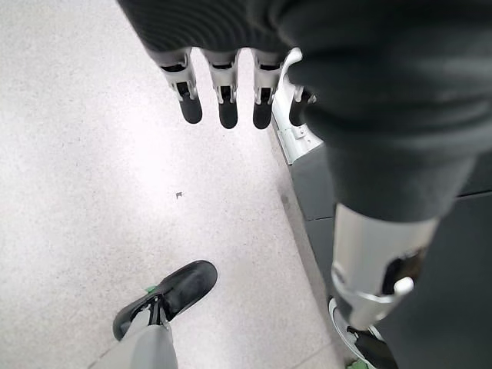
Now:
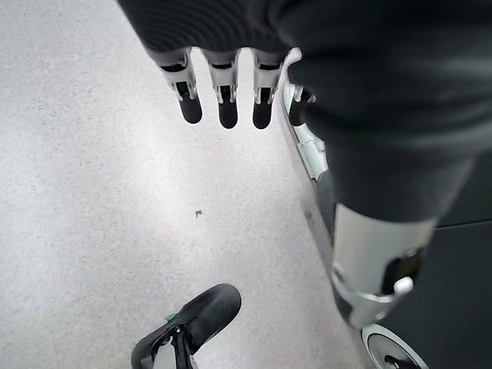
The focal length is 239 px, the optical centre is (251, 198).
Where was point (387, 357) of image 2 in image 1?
[348, 327]
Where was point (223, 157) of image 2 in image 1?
[203, 142]
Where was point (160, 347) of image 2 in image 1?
[138, 313]
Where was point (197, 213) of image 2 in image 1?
[178, 195]
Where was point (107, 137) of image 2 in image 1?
[89, 119]
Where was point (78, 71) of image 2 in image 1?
[60, 53]
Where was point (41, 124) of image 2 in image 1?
[24, 105]
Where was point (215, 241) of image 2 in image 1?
[194, 221]
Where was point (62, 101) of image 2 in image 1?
[44, 82]
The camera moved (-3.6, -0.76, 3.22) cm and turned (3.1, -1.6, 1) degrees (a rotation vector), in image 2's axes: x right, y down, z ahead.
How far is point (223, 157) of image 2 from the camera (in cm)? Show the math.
In image 1: (203, 142)
Lens distortion: small
With the camera's turn undone = (203, 142) rotated by (-3.1, 1.6, -1) degrees = (210, 157)
Parallax in x = 210 - 223 = -13 px
Pixels from centre = 210 - 251 = -41 px
Depth = (focal length * move right - pixels from centre * move ahead) / parallax = (239 * (-3.6) - (-41) * 3.22) / (-13) = (-860.4 - (-132.02)) / (-13) = -728.38 / (-13) = 56.0 cm
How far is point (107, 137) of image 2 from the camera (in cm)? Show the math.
In image 1: (89, 119)
Lens distortion: small
With the camera's turn undone = (89, 119) rotated by (-3.1, 1.6, -1) degrees = (100, 137)
Parallax in x = 100 - 107 = -7 px, too small to triangulate
Depth: about 50.5 cm
